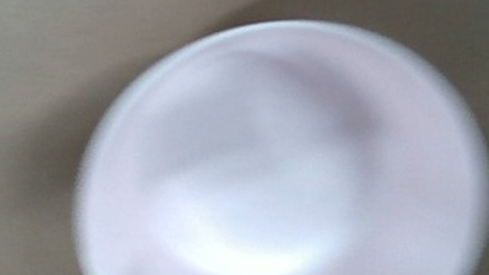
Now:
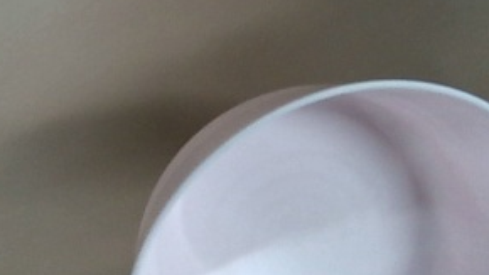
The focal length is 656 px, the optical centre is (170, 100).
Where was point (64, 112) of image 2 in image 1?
[145, 4]
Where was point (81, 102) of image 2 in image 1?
out of view
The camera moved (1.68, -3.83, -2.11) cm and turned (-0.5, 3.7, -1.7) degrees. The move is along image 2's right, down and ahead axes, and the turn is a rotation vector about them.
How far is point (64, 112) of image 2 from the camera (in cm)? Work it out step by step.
In image 1: (145, 4)
Lens distortion: small
Corrected for the turn = (145, 4) rotated by (0.5, -3.7, 1.7) degrees = (105, -4)
Parallax in y = -4 − 112 = -116 px
Pixels from centre = -4 − 100 = -104 px
Depth = (focal length × move down − pixels from centre × move ahead) ÷ parallax = (656 × (-3.83) − (-104) × (-2.11)) ÷ (-116) = (-2512.48 − 219.44) ÷ (-116) = -2731.92 ÷ (-116) = 23.6 cm
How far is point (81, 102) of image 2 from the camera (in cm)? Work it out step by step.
In image 1: out of view, so can't triangulate
Depth ≈ 23.6 cm
